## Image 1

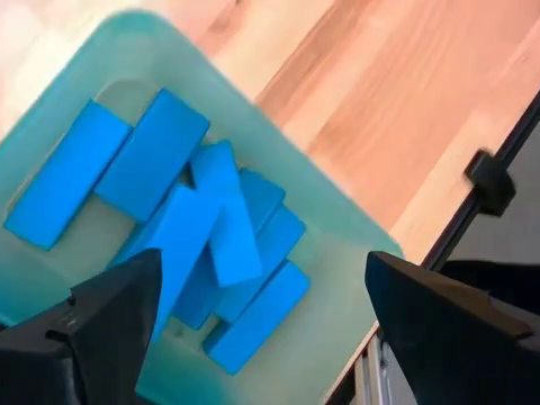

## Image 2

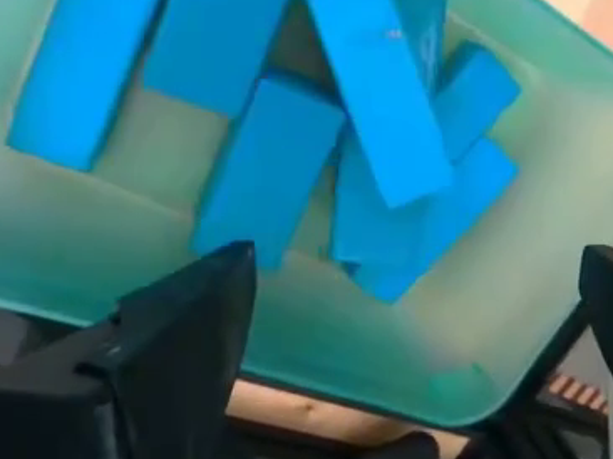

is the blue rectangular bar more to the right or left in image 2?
Right.
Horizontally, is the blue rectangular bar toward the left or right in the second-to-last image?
Left.
